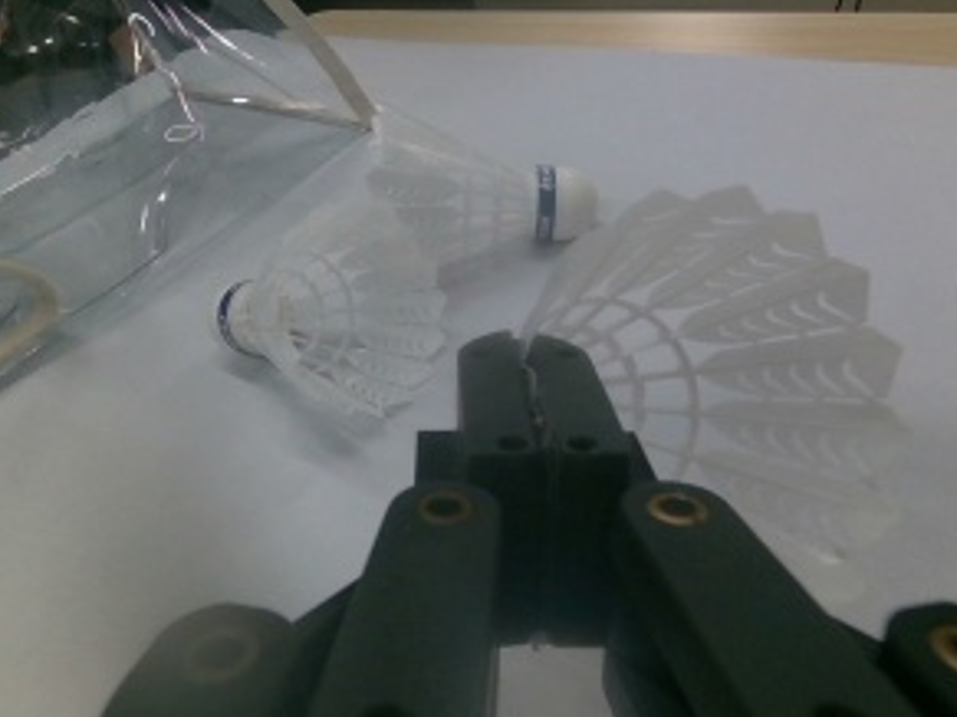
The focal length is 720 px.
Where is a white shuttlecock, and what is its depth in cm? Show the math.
Location: (333, 314)
Edge pixels: (280, 248), (417, 386)
Span in pixels = sqrt((417 - 280)^2 + (386 - 248)^2) = 194 px
Physical span: about 5.8 cm
Depth = focal length * physical span / span in pixels = 720 * 5.8 / 194 = 21.5 cm
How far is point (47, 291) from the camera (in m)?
0.28
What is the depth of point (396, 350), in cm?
22.7
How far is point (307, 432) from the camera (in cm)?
21.7
